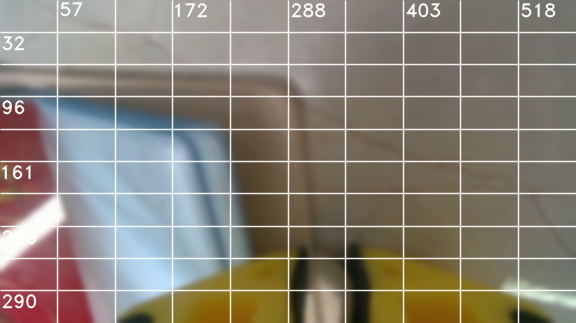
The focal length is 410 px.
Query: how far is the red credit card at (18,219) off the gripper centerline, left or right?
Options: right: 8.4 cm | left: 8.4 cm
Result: left: 8.4 cm
